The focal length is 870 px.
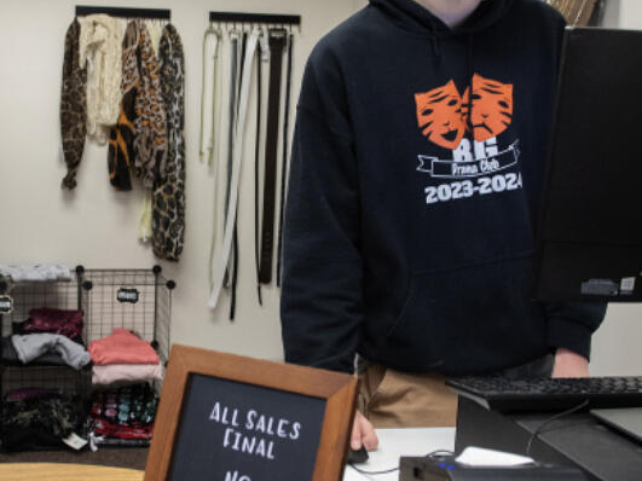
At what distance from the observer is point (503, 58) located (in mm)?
1607

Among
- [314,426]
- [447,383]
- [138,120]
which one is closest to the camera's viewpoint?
[314,426]

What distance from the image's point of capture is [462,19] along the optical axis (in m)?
1.60

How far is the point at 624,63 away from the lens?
111cm

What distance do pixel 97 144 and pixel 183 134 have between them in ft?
1.36

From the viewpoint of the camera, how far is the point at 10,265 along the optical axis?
3.94 meters

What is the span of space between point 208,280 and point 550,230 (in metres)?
3.28

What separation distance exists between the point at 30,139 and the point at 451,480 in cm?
347

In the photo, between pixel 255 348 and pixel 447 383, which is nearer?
pixel 447 383

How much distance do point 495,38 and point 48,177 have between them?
113 inches

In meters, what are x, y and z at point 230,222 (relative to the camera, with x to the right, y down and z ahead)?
(-0.45, -0.09, 4.23)

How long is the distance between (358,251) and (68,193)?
2.79 m

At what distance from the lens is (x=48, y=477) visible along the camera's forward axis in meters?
1.40

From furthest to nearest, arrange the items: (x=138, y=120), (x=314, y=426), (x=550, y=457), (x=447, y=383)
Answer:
(x=138, y=120) → (x=447, y=383) → (x=550, y=457) → (x=314, y=426)

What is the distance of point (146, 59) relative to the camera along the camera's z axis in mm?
3943

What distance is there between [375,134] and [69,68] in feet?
8.99

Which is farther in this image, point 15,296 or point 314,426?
point 15,296

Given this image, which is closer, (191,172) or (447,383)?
(447,383)

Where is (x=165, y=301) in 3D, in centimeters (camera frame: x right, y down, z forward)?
(-77, 30, 424)

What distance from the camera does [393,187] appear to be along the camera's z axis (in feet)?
5.04

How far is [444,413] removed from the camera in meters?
1.58

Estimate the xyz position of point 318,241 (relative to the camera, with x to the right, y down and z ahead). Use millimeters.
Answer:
(-7, 1, 1522)

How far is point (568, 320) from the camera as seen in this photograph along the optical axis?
164 cm
